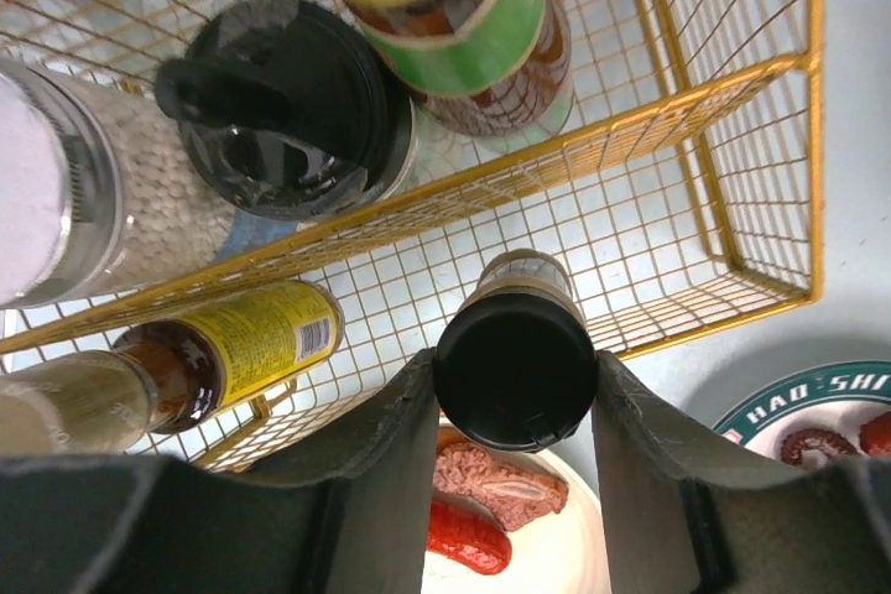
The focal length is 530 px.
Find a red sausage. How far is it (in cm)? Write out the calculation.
Pixel: (465, 538)
Endpoints: (457, 560), (478, 515)
Size in the image = sqrt((478 - 457)^2 + (560 - 515)^2) = 50 px
Real size ≈ 2.7 cm
Distance from the camera = focal length * real size / size in the image = 530 * 2.7 / 50 = 28.6 cm
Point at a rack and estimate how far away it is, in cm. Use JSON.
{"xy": [666, 197], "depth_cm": 28.1}
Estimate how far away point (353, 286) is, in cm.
30.7
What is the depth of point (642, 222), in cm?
28.5
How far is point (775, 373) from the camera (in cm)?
29.7
